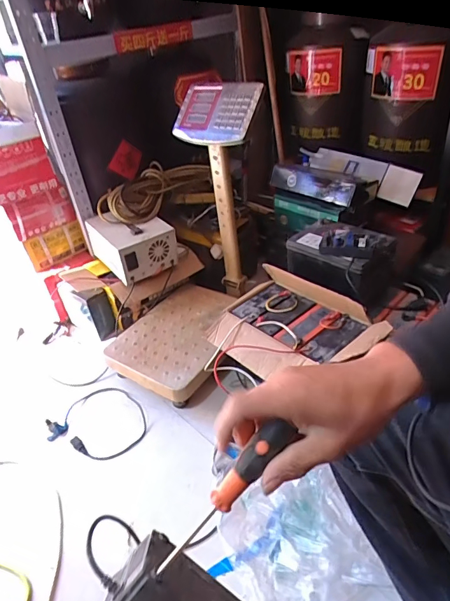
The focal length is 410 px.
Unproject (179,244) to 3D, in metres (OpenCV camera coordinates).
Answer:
(-0.152, -0.187, 1.392)

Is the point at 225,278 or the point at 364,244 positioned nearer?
the point at 364,244

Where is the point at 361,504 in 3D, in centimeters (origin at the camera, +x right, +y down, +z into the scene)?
(18.9, 28.3, 57.2)

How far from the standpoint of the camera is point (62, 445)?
41.04 inches

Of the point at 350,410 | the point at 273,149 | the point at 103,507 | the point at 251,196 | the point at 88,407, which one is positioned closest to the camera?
the point at 350,410

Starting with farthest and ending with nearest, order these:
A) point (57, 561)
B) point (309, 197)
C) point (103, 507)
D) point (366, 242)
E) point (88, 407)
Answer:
point (309, 197)
point (88, 407)
point (366, 242)
point (103, 507)
point (57, 561)

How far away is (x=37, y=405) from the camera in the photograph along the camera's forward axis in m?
1.169

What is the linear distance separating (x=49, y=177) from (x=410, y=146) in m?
1.077

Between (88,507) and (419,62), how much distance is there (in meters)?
1.312

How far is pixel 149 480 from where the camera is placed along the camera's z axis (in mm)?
952

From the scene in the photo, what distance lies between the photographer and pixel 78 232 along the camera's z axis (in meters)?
1.386

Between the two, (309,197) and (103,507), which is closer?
(103,507)

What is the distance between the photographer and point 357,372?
34.4cm

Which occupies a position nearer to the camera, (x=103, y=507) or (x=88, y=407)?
(x=103, y=507)

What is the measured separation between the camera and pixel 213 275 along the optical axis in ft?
4.575

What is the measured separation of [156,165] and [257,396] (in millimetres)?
1118

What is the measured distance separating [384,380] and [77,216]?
122.2cm

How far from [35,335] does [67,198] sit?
0.474m

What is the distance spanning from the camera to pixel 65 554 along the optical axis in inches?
32.71

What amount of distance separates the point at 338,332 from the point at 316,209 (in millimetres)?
479

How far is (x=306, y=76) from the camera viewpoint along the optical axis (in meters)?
1.240

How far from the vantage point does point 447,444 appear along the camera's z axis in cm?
47.0

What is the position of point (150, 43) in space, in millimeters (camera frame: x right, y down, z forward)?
(-217, -748, 1211)
